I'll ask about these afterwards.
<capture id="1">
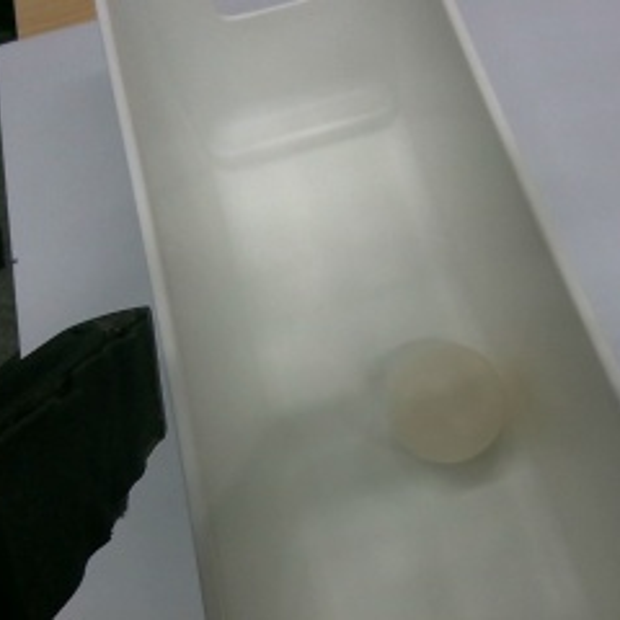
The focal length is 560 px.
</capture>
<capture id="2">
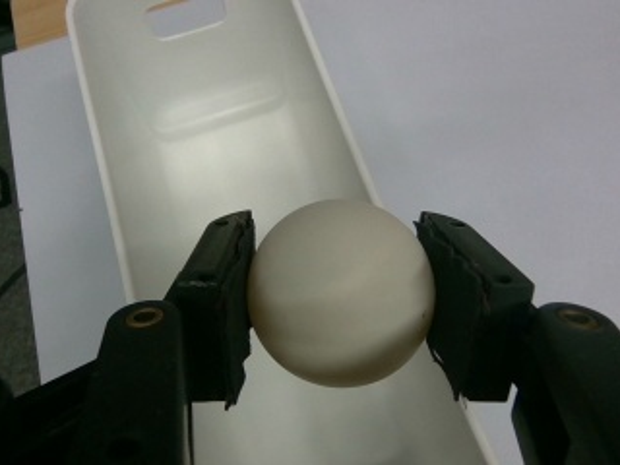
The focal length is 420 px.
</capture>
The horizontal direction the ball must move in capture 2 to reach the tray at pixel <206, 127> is left.
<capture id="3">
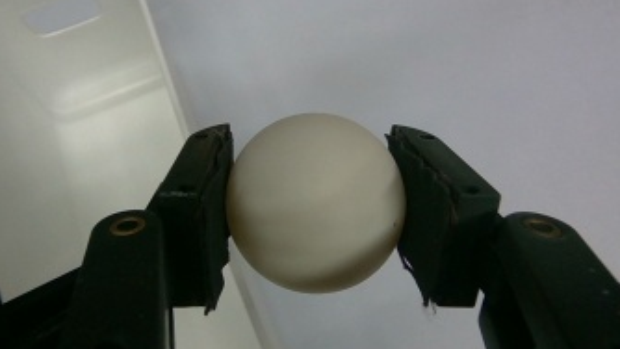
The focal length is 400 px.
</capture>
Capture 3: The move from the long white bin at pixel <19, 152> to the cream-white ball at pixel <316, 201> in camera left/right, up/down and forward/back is 14.6 cm right, 0.8 cm down and 12.8 cm back.
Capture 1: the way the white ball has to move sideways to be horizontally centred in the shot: left.
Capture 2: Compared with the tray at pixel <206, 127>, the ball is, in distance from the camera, closer.
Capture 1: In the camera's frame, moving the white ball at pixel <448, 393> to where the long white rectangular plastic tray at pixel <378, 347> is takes 2.6 cm left, 1.7 cm up and 0.7 cm forward.
